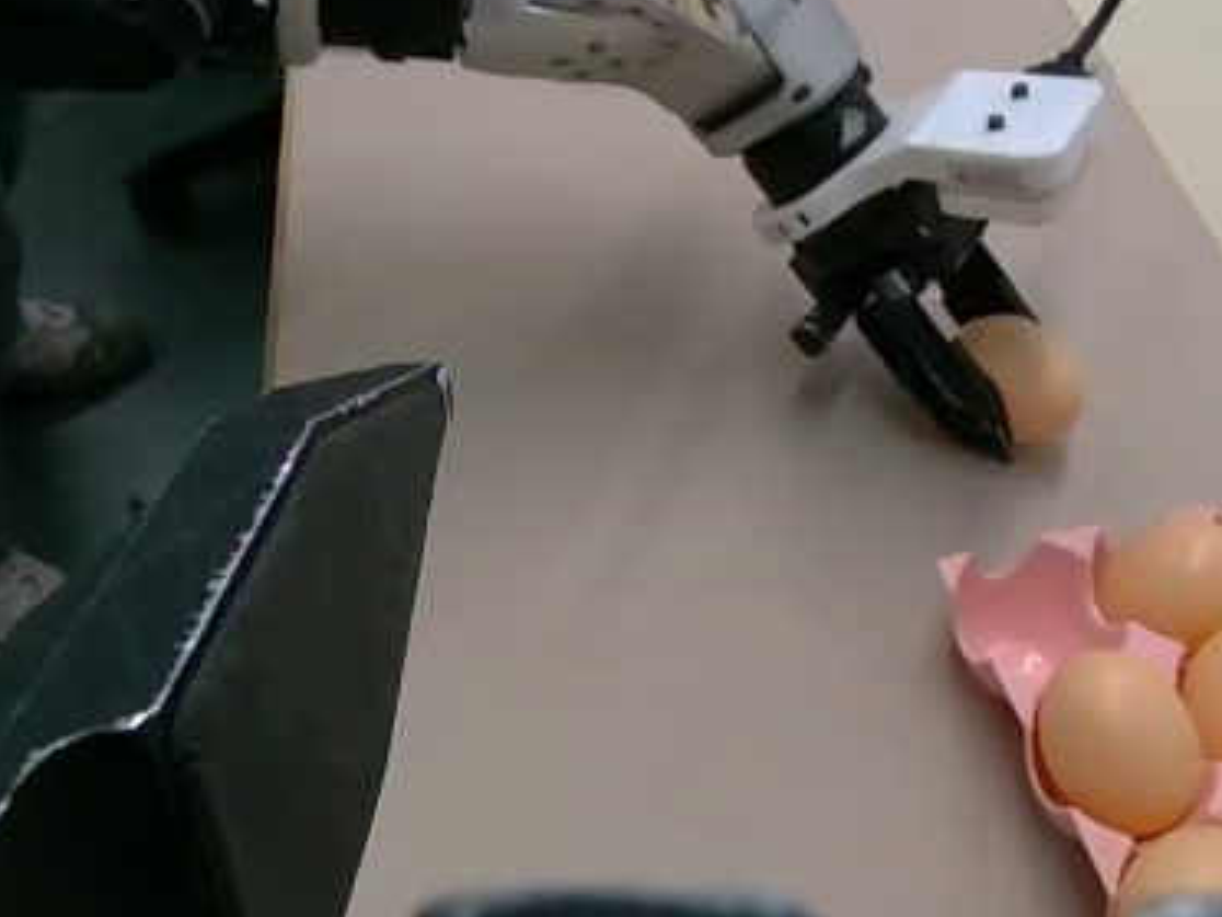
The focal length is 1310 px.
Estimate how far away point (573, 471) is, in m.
0.399
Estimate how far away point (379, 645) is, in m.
0.085
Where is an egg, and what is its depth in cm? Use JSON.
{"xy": [1118, 744], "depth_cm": 32.4}
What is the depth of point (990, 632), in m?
0.383
